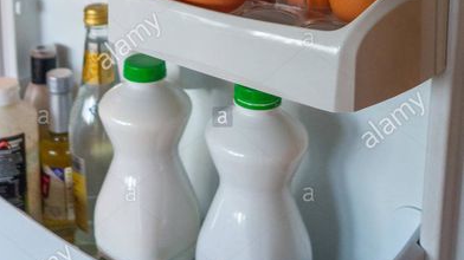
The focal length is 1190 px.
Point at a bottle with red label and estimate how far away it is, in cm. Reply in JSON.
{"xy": [6, 145], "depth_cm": 117.6}
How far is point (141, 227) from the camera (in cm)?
107.0
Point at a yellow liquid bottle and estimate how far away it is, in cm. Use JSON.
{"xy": [58, 158], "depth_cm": 121.8}
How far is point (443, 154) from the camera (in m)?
0.961
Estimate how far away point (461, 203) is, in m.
0.975
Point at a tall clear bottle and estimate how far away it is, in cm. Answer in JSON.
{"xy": [90, 125], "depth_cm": 119.4}
